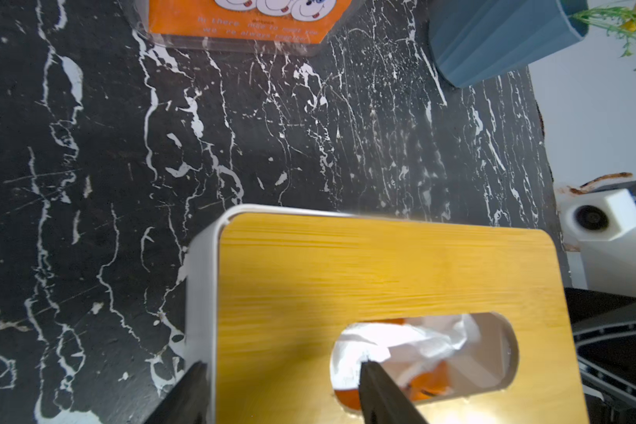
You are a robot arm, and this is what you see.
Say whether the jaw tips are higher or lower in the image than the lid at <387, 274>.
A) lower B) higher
A)
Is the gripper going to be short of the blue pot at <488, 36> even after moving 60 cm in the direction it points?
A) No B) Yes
A)
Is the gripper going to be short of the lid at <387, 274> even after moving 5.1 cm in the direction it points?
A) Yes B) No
B)
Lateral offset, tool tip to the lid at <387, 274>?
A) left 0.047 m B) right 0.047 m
B)
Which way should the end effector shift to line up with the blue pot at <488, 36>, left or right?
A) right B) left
A)
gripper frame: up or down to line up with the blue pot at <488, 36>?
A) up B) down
A)
